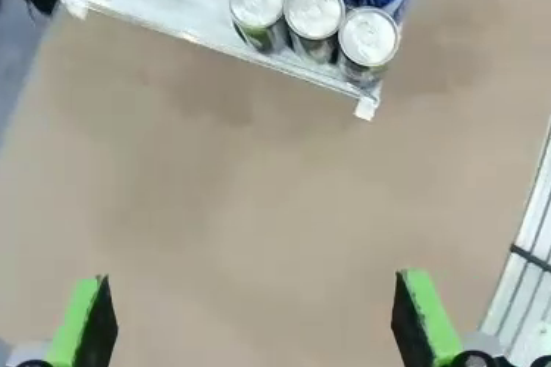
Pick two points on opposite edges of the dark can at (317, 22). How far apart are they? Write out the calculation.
True size ~ 4.7 cm
Opposite edges: (286, 15), (339, 27)
Size in pixels = sqrt((339 - 286)**2 + (27 - 15)**2) = 54 px
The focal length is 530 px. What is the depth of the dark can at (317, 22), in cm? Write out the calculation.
Depth = focal length * true size / size in pixels = 530 * 4.7 / 54 = 46.1 cm
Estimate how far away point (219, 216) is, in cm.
56.3
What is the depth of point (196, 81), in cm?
58.3
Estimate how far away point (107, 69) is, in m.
0.60
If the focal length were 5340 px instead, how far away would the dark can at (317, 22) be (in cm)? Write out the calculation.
Depth = focal length * true size / size in pixels = 5340 * 4.7 / 54 = 464.8 cm
